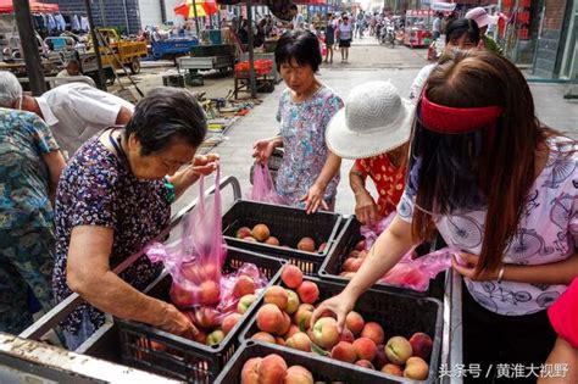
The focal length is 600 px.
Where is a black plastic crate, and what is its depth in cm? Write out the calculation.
Position in the image: (349, 245)
Opposite edges: (333, 249), (444, 285)
Size in the image = sqrt((444 - 333)**2 + (285 - 249)**2) = 117 px
Physical size ~ 43.5 cm
Depth = focal length * physical size / size in the image = 600 * 43.5 / 117 = 223.1 cm
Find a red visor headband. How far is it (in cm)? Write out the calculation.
Position in the image: (456, 117)
Opposite edges: (420, 116), (496, 118)
Size in the image = sqrt((496 - 420)**2 + (118 - 116)**2) = 76 px
Physical size ~ 18.5 cm
Depth = focal length * physical size / size in the image = 600 * 18.5 / 76 = 146.1 cm
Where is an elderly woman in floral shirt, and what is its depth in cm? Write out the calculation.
Position in the image: (126, 212)
Opposite edges: (77, 346), (167, 88)
Size in the image = sqrt((167 - 77)**2 + (346 - 88)**2) = 273 px
Physical size ~ 82.1 cm
Depth = focal length * physical size / size in the image = 600 * 82.1 / 273 = 180.4 cm
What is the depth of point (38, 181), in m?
2.450
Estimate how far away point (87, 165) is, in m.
1.796
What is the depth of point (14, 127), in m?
2.330
